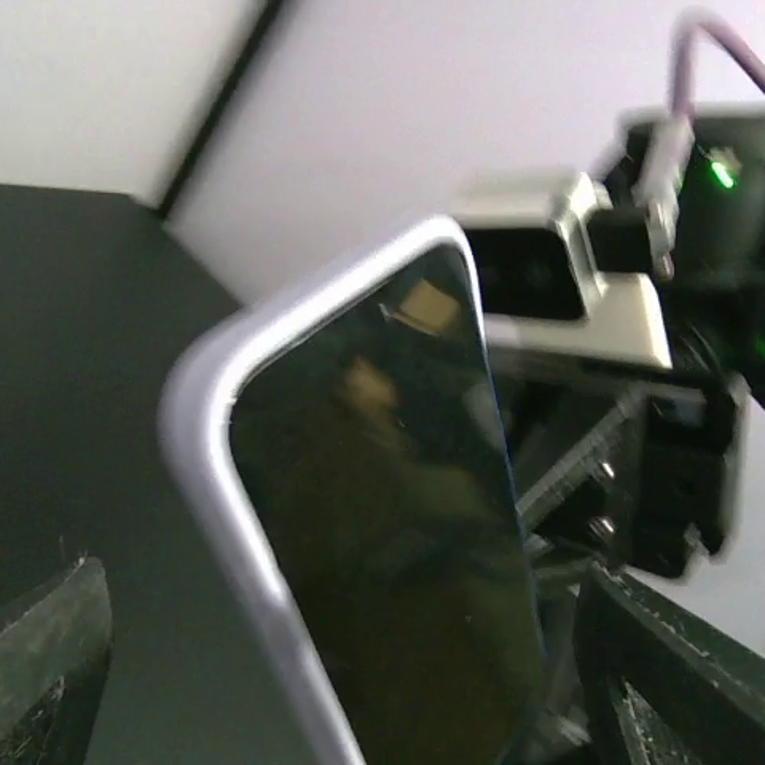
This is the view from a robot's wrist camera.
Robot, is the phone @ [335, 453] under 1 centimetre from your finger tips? No.
